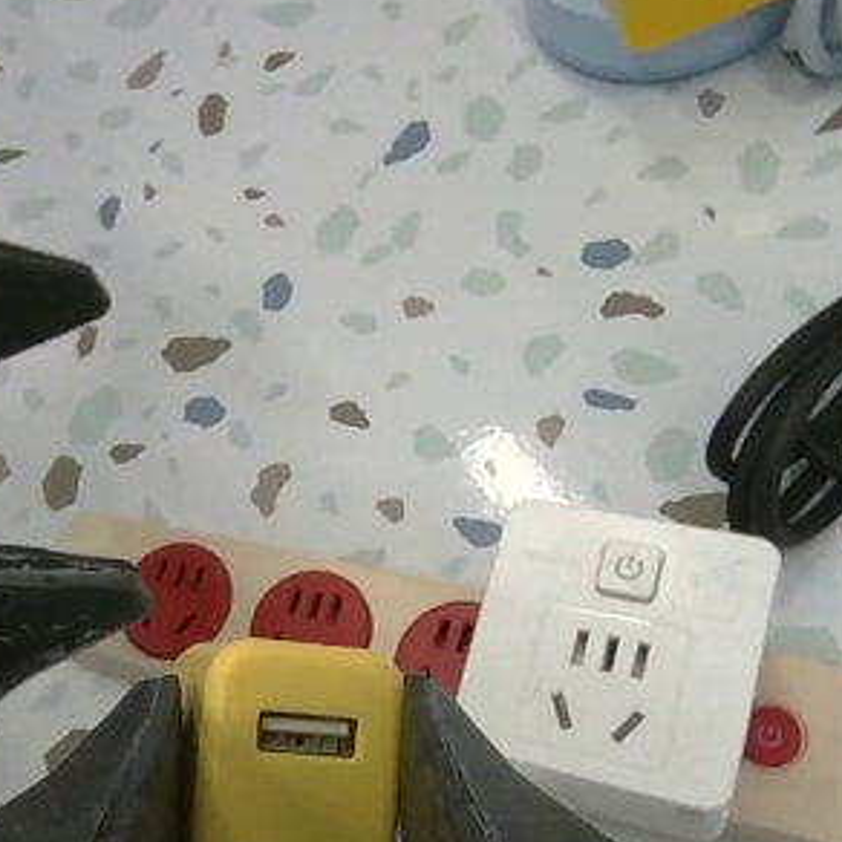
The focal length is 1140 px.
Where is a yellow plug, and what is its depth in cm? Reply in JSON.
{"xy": [295, 725], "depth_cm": 13.5}
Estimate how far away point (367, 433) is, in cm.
37.5
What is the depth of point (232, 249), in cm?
41.8
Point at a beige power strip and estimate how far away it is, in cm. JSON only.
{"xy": [829, 742], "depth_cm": 27.5}
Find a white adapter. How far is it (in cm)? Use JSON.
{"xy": [621, 627], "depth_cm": 23.8}
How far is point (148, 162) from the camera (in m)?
0.45
